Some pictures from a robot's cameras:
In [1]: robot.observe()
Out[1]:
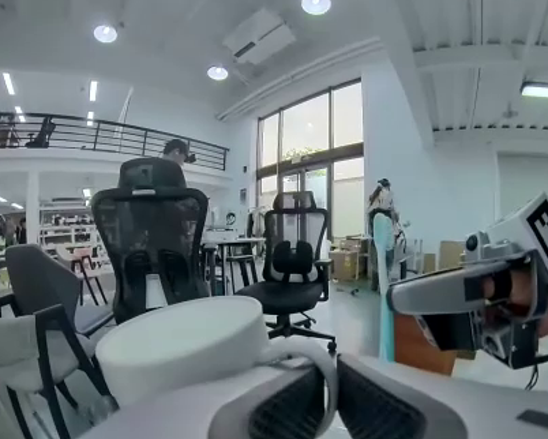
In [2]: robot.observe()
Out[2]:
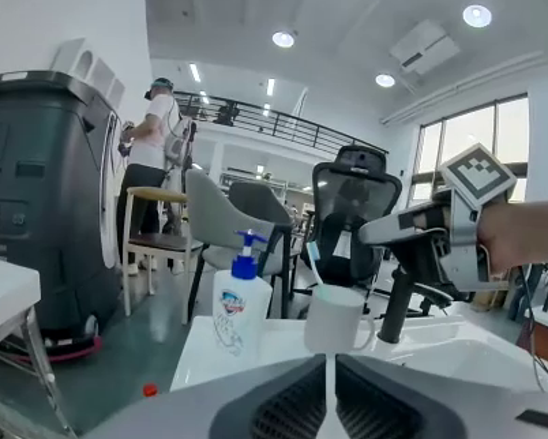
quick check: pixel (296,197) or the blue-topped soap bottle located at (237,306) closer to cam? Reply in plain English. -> Pretty sure it's the blue-topped soap bottle located at (237,306).
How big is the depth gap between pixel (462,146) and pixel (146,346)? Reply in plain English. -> It's 2.76 meters deeper.
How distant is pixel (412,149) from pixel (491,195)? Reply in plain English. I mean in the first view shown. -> Roughly 1.54 meters in a straight line.
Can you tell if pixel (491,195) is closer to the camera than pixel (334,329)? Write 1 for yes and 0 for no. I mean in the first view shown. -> 0
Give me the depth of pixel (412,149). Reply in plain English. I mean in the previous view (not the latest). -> Somewhere near 3.01 meters.
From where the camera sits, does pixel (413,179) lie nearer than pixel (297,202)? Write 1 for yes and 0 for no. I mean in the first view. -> 0
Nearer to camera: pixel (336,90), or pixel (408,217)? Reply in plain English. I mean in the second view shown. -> Pixel (408,217) is nearer the lens.
